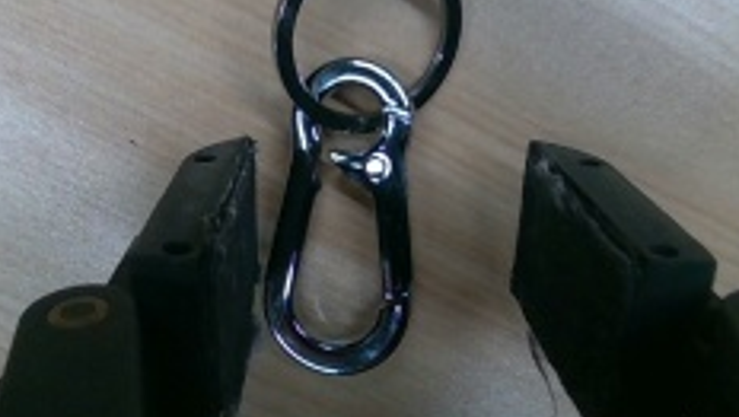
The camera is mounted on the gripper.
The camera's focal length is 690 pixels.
Input: Is point <654, 278> located more distant from the camera compared to the metal carabiner clip at <345, 253>?
Output: no
Input: Now determine: point <167, 195> or point <495, 148>, which is farther from the camera?
Output: point <495, 148>
Input: What depth would a depth sensor at the camera report for point <645, 291>? No need to be exact.
Output: about 3 inches
